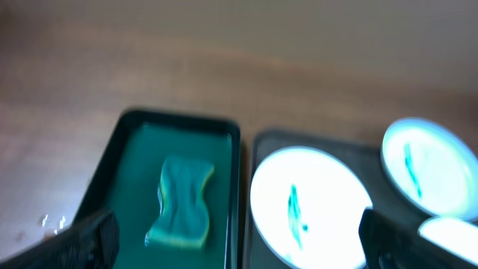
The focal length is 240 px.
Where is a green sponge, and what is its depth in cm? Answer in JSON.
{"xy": [180, 229], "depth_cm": 28.6}
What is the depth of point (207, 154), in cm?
39.0
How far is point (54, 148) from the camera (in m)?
0.36
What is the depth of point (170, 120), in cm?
39.4
